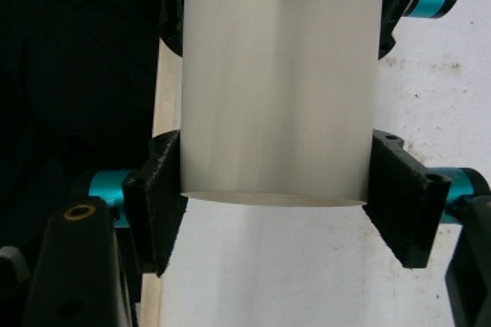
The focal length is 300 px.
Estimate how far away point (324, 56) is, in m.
0.066
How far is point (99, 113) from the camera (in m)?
0.351
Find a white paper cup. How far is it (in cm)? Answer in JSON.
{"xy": [279, 56], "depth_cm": 6.5}
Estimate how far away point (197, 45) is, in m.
0.074
